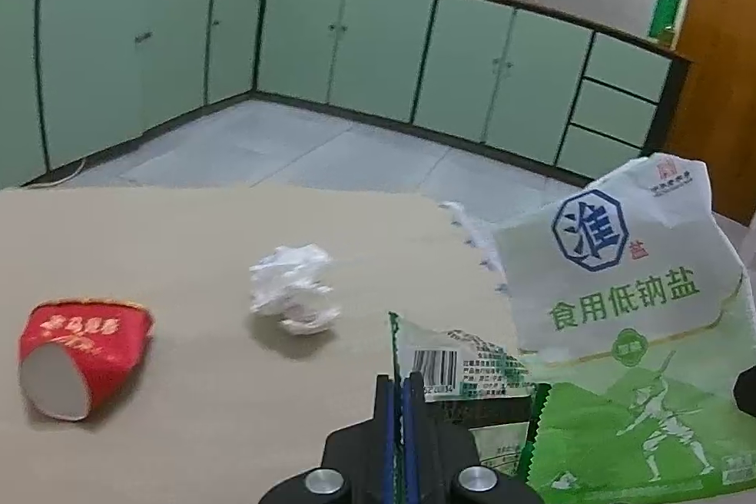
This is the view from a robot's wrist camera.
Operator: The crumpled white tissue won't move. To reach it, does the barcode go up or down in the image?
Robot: up
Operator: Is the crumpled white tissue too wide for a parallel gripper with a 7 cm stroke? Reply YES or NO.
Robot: NO.
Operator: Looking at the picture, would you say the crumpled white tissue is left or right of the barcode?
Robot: left
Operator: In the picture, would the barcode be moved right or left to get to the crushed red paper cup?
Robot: left
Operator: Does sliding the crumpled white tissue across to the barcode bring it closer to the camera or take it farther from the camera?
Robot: closer
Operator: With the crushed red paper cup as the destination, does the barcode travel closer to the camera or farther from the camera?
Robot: farther
